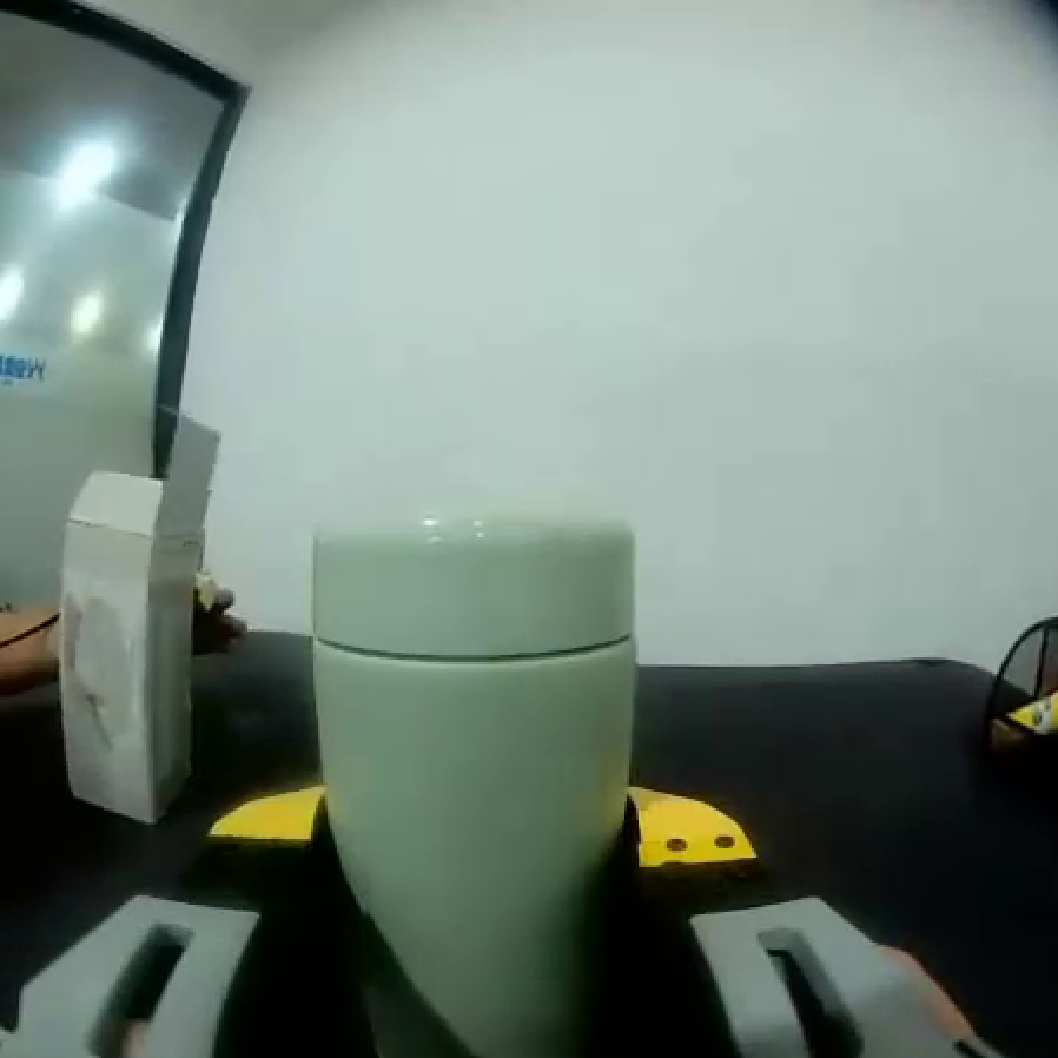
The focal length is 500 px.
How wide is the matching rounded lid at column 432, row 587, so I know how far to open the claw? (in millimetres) about 18 mm
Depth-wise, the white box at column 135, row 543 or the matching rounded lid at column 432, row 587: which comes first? the matching rounded lid
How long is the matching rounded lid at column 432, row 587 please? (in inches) about 2 in
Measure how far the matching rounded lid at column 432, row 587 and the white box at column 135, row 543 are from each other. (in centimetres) about 22 cm
